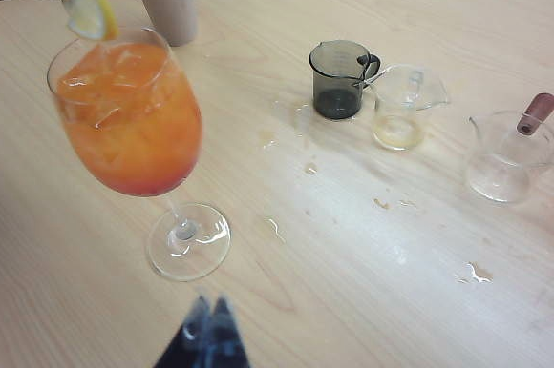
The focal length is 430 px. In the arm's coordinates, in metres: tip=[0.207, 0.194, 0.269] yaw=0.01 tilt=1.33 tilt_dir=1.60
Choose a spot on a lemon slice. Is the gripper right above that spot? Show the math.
Lemon slice: at (92, 20)
Going straight down, the gripper lands: below the image
Offset right in the image ≈ -0.081 m
Offset up in the image ≈ 0.162 m
Image right, in the arm's axes = (cos(yaw), sin(yaw)) = (cos(0.01), sin(0.01)) = (1.000, 0.010)
Image up, in the arm's axes = (-sin(yaw), cos(yaw)) = (-0.010, 1.000)
Move = offset right × image right + offset up × image up = -0.081 × (1.000, 0.010) + 0.162 × (-0.010, 1.000) = (-0.083, 0.161) m
New position = tip + move = (0.207, 0.194) + (-0.083, 0.161) = (0.124, 0.355) m
Distance to move = √((-0.083)² + 0.161²) = 0.181 m
Lined up (within 0.02 m)? 0.181 ≥ 0.02, so no
